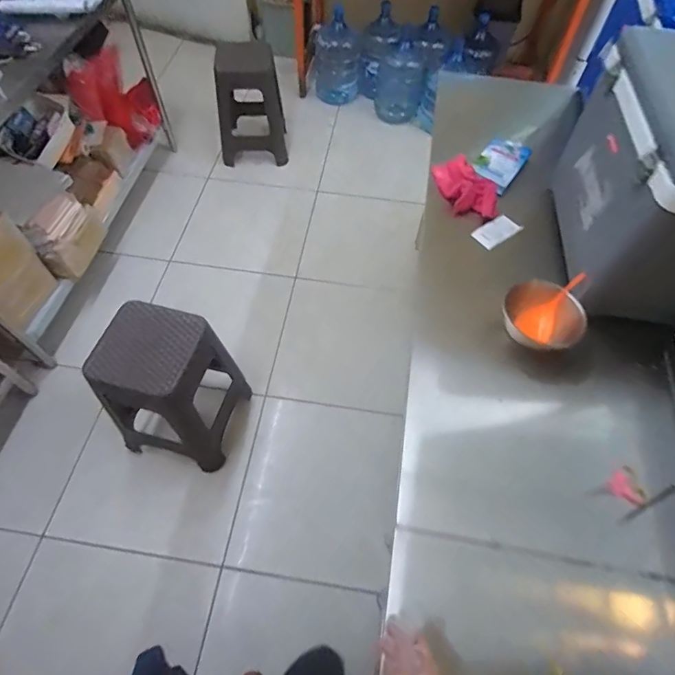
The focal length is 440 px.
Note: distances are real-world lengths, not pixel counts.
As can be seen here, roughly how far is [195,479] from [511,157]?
1.495m

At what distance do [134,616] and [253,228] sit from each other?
167.7cm

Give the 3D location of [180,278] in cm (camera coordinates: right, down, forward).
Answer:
(-73.0, -27.6, 202.3)

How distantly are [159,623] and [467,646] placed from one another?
1012mm

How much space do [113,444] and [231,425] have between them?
1.362 ft

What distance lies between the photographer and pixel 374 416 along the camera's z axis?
1.604 meters

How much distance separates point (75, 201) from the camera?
1.762 meters

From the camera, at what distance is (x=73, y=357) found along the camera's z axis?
72.68 inches

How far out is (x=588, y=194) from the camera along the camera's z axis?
981 mm

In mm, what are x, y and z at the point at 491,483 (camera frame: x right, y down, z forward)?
(303, 288, 859)

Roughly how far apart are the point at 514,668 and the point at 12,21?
254.1 cm

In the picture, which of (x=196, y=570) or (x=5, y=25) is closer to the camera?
(x=196, y=570)

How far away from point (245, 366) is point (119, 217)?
106.9 cm

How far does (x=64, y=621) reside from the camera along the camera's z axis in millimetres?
1359

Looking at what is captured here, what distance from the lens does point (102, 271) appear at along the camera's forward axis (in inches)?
78.97

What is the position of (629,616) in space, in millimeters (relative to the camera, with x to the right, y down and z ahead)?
(507, 483, 755)

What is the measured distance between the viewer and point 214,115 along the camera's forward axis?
2446 mm

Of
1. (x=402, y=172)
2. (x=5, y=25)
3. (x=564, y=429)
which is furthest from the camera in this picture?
(x=402, y=172)

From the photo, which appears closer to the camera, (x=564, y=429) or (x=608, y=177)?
(x=608, y=177)

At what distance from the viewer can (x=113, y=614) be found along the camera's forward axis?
1.382 m

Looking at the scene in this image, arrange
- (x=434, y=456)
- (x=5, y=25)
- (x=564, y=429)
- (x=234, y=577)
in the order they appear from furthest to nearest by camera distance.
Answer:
(x=5, y=25)
(x=234, y=577)
(x=564, y=429)
(x=434, y=456)

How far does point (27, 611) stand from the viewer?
1.367m

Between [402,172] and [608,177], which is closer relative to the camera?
[608,177]
